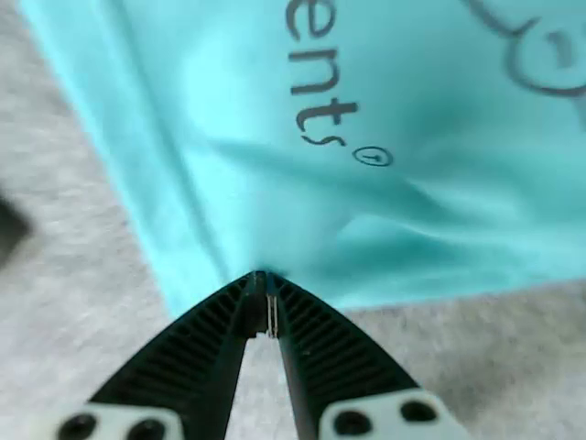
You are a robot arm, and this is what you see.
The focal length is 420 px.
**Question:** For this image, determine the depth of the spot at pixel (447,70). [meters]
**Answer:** 0.111m

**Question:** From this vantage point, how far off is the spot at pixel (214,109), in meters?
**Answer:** 0.121m

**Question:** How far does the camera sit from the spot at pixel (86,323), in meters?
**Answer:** 0.186m

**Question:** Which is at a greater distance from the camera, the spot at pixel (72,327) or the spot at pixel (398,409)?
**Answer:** the spot at pixel (72,327)

